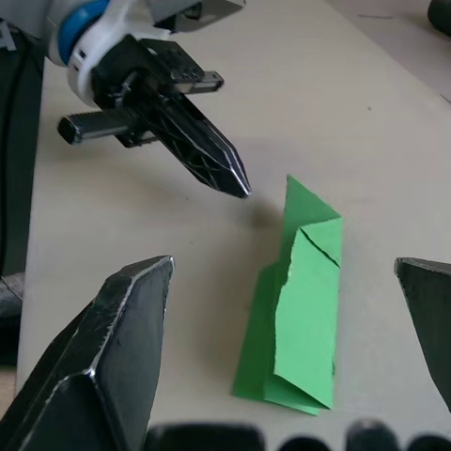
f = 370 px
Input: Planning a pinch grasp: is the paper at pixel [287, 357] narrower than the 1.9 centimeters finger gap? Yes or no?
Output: no
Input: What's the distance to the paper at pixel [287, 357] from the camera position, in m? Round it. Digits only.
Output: 0.16
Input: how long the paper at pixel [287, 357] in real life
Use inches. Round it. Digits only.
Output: 4
